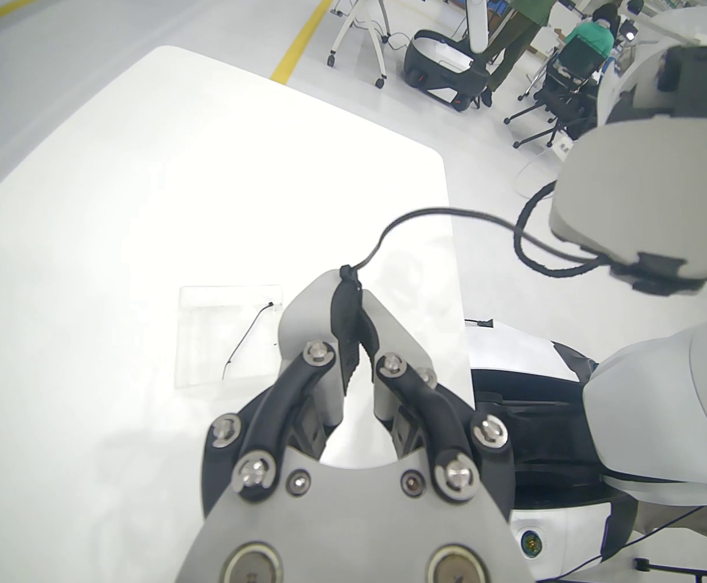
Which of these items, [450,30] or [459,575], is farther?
[450,30]

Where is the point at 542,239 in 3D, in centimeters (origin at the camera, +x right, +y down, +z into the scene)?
(131.8, -36.3, 185.7)

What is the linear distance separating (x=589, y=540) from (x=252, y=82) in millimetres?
1235

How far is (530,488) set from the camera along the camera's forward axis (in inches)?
22.90

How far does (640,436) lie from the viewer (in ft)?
1.07

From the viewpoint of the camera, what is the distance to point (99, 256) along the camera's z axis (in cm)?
27.0

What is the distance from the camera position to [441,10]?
345.2 cm

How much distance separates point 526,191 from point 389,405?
2496 mm

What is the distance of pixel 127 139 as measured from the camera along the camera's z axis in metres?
0.34

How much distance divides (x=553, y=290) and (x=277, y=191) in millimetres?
1879

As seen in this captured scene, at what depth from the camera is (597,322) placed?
1.68m

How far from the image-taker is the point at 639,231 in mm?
63

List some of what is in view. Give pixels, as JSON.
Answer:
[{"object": "thin black zip tie", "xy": [247, 332]}, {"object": "flat clear plastic bag", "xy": [212, 316]}]

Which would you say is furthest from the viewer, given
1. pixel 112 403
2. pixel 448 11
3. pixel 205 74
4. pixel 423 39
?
pixel 448 11

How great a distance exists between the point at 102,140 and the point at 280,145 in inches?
9.25

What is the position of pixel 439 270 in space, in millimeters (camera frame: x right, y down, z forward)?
(137, -34, 432)

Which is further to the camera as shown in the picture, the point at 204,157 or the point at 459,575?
the point at 204,157

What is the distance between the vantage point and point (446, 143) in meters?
1.96
